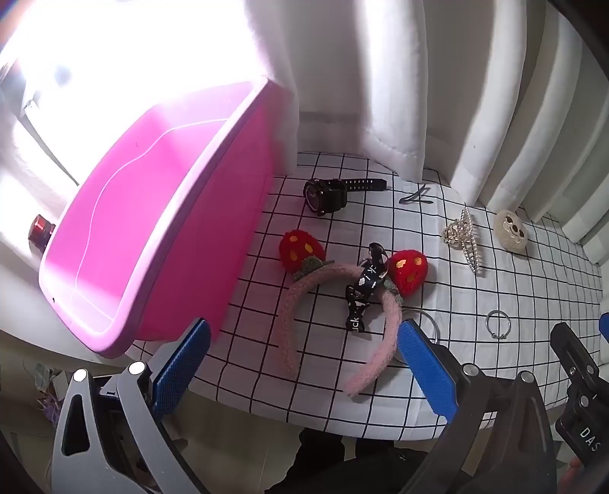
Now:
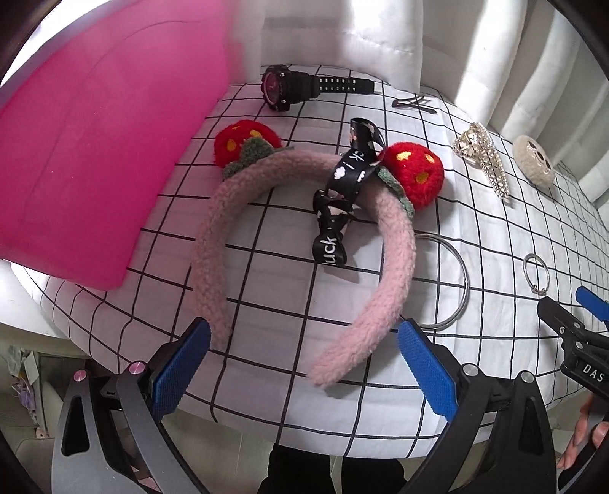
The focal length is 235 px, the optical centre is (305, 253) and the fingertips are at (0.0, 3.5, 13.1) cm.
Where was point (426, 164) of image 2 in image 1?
[414, 268]
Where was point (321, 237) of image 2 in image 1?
[350, 317]
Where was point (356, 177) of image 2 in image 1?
[371, 285]
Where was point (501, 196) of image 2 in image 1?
[475, 270]
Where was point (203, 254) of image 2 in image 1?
[284, 328]
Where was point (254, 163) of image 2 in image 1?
[310, 272]
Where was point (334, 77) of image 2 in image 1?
[356, 179]
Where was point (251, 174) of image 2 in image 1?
[309, 280]
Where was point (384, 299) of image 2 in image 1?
[384, 350]
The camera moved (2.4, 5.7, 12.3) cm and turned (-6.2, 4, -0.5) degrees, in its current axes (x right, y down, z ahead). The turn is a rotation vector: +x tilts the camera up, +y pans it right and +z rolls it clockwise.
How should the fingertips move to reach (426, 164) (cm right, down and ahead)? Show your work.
Same point in image 1: (414, 268)
Lens distortion: too large to triangulate
Estimated depth ≈ 15.1 cm
Right of the camera ≈ 9.2 cm
Down from the camera ≈ -6.7 cm
From the fingertips = (right, down, depth) - fingertips = (9.2, -6.7, 15.1) - (0.0, 3.5, 13.1) = (9.2, -10.2, 2.0) cm
Between the fingers? no
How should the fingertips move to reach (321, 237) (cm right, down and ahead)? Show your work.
Same point in image 1: (350, 317)
Lens distortion: too large to triangulate
Estimated depth ≈ 15.1 cm
Right of the camera = (x - centre x) · depth / focal length = (321 - 305) · 15.1 / 235 = 1.0 cm
Down from the camera = (y - centre y) · depth / focal length = (237 - 253) · 15.1 / 235 = -1.0 cm
From the fingertips = (right, down, depth) - fingertips = (1.0, -1.0, 15.1) - (0.0, 3.5, 13.1) = (1.0, -4.5, 2.0) cm
Between the fingers? no
